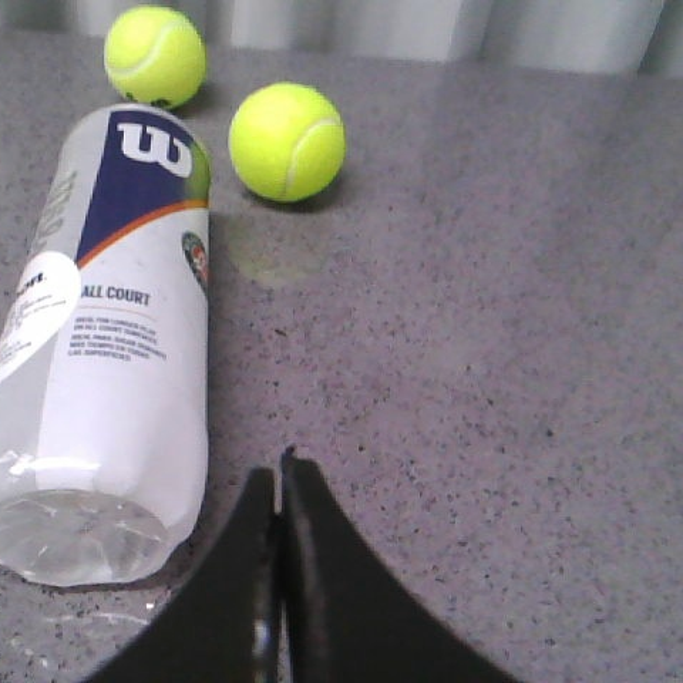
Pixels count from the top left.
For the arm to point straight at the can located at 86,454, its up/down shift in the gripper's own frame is 3.1 cm down.
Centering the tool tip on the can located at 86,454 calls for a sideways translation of 5.5 cm left.
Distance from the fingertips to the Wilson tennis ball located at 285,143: 29.4 cm.
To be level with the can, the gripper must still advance 7.2 cm.
